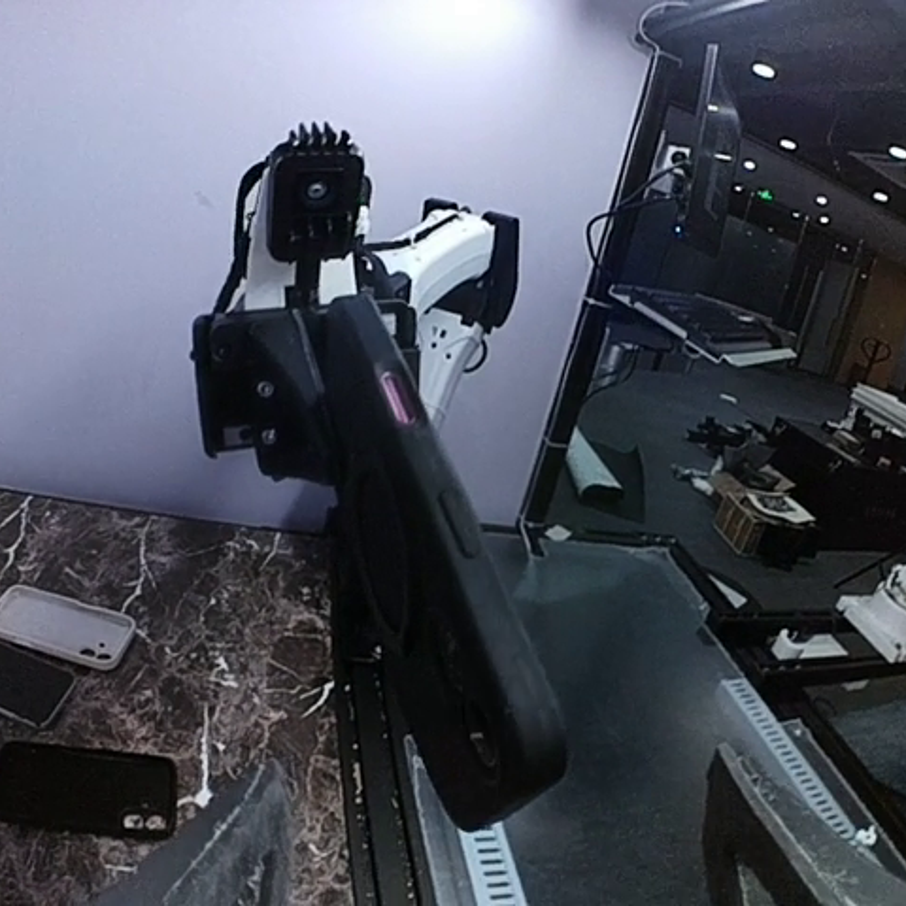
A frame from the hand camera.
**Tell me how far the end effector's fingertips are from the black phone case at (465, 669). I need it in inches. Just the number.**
1.5

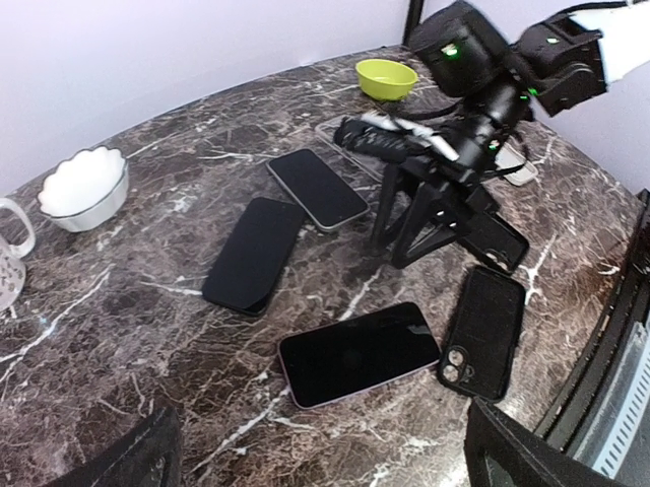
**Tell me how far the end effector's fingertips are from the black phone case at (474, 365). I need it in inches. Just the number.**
10.6

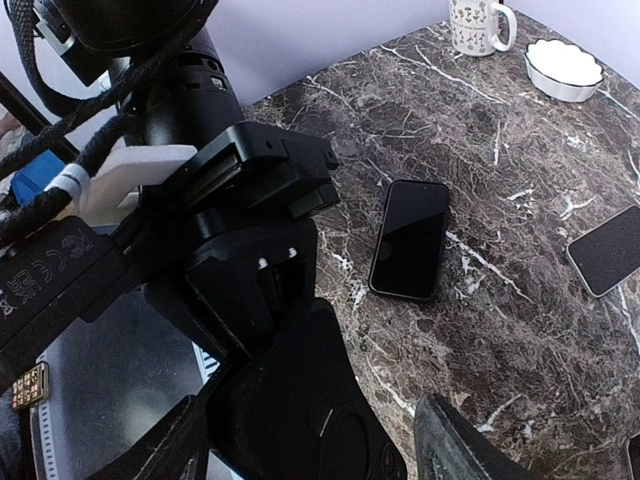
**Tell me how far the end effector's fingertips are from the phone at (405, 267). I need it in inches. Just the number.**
11.3

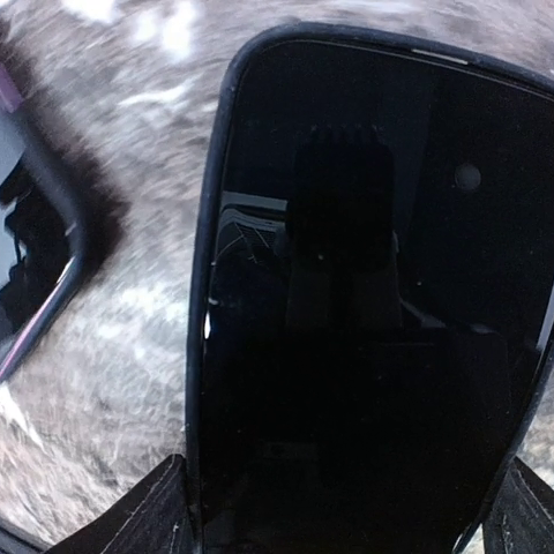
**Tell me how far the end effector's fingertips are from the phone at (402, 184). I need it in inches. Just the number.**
2.9

